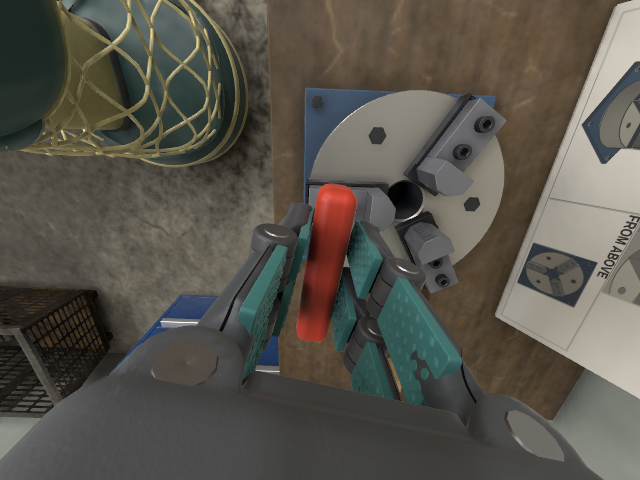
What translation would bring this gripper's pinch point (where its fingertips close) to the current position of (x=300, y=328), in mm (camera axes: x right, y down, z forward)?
(-12, 32, 3)

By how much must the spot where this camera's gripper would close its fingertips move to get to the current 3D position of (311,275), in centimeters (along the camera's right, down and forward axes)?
(-0.6, 0.2, -1.1)

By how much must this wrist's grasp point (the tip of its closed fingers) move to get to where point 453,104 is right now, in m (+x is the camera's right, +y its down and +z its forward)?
(0.125, -0.143, 0.108)

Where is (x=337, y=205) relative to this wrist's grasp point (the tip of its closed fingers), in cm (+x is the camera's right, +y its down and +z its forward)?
(0.6, -2.9, -2.5)

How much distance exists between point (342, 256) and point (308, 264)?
17mm

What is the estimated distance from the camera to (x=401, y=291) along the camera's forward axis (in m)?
0.080

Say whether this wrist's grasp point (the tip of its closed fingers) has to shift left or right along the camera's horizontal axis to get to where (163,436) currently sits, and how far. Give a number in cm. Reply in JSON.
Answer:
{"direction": "left", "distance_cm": 1.8}

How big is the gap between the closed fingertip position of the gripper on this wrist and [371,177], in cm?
16.6

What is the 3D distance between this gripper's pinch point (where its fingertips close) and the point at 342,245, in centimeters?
2.2

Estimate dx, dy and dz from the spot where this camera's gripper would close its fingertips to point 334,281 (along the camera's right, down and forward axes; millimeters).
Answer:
(5, 5, -10)

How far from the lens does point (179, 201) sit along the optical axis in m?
1.180

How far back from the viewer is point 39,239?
126.2cm

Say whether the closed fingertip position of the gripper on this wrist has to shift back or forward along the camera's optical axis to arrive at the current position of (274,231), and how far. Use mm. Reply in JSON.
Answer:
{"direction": "back", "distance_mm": 43}

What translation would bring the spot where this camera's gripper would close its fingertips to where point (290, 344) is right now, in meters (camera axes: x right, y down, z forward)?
(-0.057, 0.182, 0.338)

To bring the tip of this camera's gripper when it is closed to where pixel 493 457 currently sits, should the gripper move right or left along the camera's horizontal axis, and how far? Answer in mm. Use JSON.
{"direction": "right", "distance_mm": 22}

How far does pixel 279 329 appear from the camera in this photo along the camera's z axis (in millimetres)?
109

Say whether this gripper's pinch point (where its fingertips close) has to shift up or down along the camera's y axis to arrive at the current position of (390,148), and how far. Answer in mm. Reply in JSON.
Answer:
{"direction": "up", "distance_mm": 107}

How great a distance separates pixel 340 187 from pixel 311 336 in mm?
78

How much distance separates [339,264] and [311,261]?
13 mm

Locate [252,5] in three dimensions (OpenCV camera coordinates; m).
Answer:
(-0.244, -0.847, 0.897)
